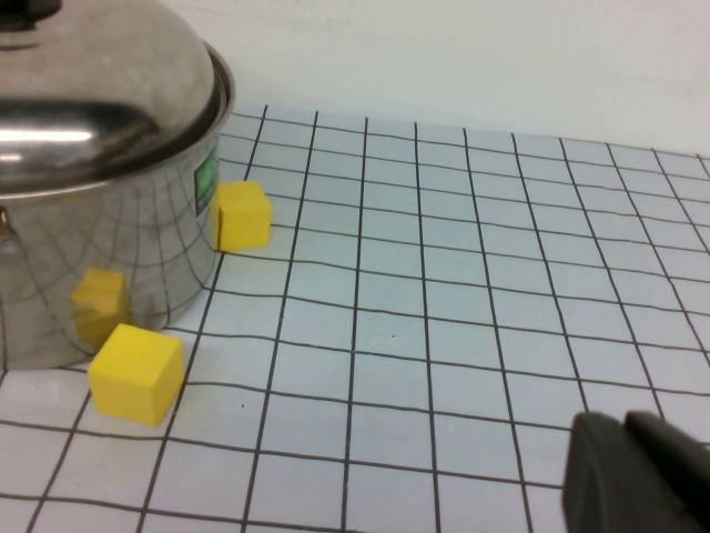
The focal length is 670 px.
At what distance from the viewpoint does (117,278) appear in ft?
1.255

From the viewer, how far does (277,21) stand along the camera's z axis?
0.651 metres

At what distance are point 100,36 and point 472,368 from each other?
0.302 meters

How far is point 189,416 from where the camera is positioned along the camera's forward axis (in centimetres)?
39.7

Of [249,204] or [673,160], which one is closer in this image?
[249,204]

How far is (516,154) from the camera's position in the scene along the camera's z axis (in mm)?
697

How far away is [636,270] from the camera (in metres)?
0.577

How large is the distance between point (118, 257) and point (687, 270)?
47.2 cm

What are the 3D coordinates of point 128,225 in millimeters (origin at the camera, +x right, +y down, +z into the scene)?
(-120, -29, 360)

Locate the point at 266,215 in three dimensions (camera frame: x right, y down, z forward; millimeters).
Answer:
(-65, -49, 509)

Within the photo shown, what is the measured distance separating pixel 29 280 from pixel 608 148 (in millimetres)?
611

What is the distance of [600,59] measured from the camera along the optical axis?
68.3cm

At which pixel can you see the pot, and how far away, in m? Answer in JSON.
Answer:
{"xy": [100, 254], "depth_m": 0.362}

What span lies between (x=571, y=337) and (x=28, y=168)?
37.6 cm

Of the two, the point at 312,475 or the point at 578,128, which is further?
the point at 578,128

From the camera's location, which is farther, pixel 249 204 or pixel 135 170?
pixel 249 204

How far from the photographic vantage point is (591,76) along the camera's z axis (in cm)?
69.5

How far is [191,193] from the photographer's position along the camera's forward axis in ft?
1.293
